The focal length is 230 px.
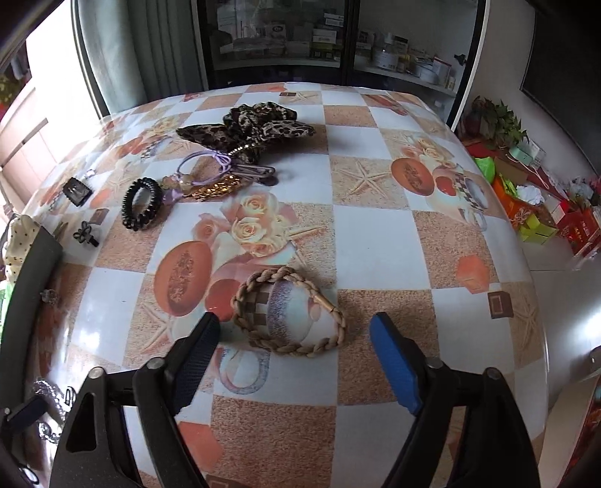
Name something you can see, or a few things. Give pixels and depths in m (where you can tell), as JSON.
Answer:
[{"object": "black coil hair tie", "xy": [142, 204]}, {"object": "gold clip", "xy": [218, 190], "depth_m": 0.170}, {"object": "leopard scrunchie", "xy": [248, 124], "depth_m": 0.174}, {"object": "braided tan bracelet", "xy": [289, 315]}]

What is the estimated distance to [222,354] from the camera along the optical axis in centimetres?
11.1

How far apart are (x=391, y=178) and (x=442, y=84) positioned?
0.803 meters

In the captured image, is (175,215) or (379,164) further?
(379,164)

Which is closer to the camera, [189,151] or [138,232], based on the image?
[138,232]

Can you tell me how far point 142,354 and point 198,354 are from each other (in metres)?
0.057

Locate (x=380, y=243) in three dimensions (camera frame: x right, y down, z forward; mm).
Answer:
(57, -8, 146)

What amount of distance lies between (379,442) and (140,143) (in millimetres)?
385

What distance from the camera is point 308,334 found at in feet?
0.383

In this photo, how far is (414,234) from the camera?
14.8cm

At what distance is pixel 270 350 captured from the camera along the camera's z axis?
0.113 metres

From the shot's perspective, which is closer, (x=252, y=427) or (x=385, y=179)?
(x=252, y=427)

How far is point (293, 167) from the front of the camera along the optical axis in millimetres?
188

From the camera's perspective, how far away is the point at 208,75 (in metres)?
0.568

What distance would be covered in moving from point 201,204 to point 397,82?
0.820 metres

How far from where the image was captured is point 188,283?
13.2 cm

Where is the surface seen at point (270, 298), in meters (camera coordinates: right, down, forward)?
(-0.013, 0.024, 0.127)

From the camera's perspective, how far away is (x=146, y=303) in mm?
124
